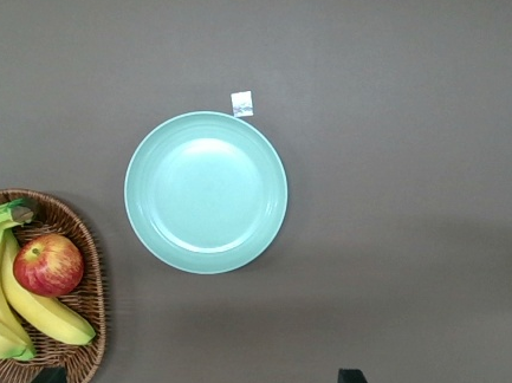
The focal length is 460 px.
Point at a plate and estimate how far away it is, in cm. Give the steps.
Pixel: (207, 181)
Endpoints: (124, 192), (286, 192)
Span in pixels = 286 - 124 = 162 px
Actual span ≈ 20.0 cm
Depth = focal length × actual span / span in pixels = 460 × 20.0 / 162 = 56.8 cm
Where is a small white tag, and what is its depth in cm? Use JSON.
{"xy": [241, 99], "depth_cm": 56.4}
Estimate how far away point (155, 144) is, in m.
0.566
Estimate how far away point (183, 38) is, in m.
0.562
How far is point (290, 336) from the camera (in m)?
0.591
